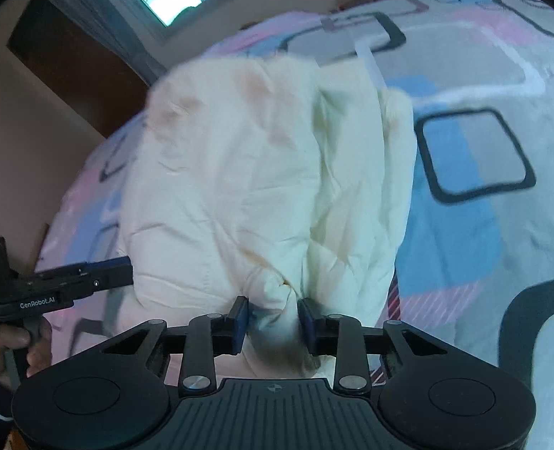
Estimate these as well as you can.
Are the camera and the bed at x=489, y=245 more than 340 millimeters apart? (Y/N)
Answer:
N
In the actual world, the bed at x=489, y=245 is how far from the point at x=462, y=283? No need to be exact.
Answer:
I get 36 millimeters.
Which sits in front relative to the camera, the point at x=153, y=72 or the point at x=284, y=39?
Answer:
The point at x=284, y=39 is closer to the camera.
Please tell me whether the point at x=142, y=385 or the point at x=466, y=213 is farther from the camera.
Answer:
The farther one is the point at x=466, y=213.
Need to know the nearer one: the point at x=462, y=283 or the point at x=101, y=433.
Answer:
Pretty sure it's the point at x=101, y=433.
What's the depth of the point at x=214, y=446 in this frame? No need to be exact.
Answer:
36 millimeters, roughly.
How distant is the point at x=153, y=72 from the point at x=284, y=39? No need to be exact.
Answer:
1747 millimeters or so.
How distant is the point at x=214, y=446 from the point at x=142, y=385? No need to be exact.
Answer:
They're about 24 millimeters apart.
